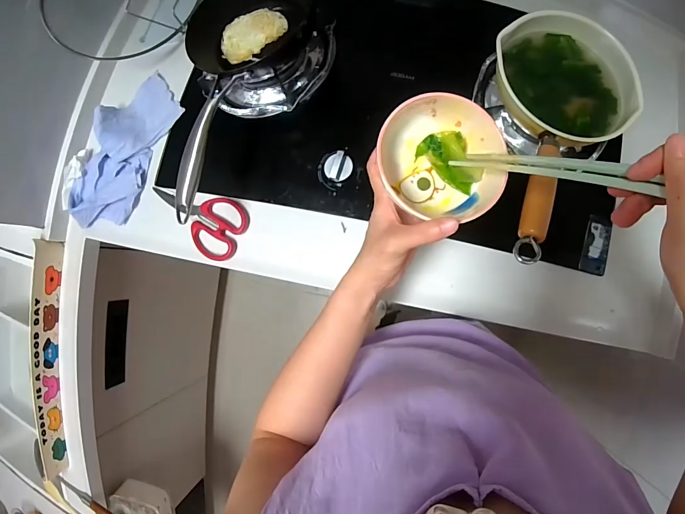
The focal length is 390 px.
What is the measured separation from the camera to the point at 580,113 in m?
0.412

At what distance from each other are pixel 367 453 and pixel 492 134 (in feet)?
0.936

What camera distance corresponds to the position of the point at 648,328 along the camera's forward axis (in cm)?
46.3

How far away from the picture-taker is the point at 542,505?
6.94 inches

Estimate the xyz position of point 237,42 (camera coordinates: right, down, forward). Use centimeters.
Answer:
(-17.5, -32.1, 51.5)

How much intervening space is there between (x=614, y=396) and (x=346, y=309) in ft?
1.980

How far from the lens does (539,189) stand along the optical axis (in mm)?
358

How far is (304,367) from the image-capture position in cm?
37.2

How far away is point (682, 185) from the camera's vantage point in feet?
0.489

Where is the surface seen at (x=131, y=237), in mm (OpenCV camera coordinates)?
(-366, -41, 601)

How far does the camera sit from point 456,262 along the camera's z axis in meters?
0.523

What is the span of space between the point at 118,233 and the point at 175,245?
130 millimetres

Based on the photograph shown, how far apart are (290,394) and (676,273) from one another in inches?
13.71

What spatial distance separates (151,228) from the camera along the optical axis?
1.937 ft

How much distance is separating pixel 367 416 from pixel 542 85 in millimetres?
440

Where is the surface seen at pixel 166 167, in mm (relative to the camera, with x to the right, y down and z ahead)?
(-296, -149, 590)

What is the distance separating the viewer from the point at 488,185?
334mm

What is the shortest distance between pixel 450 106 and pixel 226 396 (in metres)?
1.319
